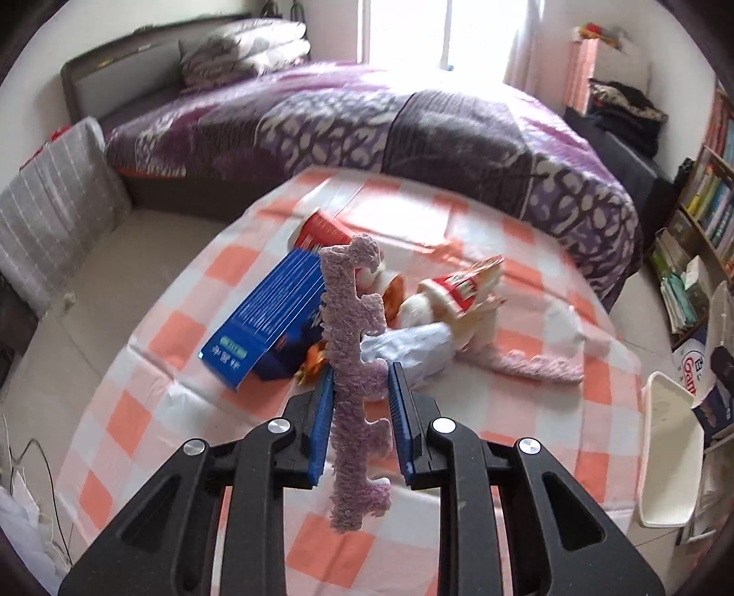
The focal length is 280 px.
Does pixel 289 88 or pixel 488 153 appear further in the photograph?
pixel 289 88

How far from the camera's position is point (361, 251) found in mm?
124

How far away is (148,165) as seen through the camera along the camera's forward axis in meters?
0.65

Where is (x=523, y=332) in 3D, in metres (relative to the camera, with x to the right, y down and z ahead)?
(0.174, 0.031, 0.267)

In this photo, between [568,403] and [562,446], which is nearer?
[562,446]

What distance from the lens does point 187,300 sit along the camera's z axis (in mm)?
283

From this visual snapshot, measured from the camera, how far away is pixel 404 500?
17.8 cm

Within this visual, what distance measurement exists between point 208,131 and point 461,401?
29.50 inches

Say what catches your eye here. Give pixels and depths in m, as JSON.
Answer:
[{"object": "fuzzy purple notched strip", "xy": [355, 362], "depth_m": 0.122}, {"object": "blue carton", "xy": [266, 326], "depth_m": 0.229}, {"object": "checked tablecloth", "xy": [151, 339], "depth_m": 0.249}]

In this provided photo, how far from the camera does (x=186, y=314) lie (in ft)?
0.89

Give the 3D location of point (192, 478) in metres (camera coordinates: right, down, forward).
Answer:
(-0.041, 0.043, 0.050)

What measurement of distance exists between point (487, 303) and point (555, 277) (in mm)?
161

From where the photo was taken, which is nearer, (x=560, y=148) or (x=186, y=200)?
(x=560, y=148)

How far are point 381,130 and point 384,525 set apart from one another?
0.55m

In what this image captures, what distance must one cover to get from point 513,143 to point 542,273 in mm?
262

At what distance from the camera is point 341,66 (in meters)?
1.13

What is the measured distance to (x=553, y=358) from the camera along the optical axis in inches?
9.67

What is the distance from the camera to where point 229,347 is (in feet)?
0.71
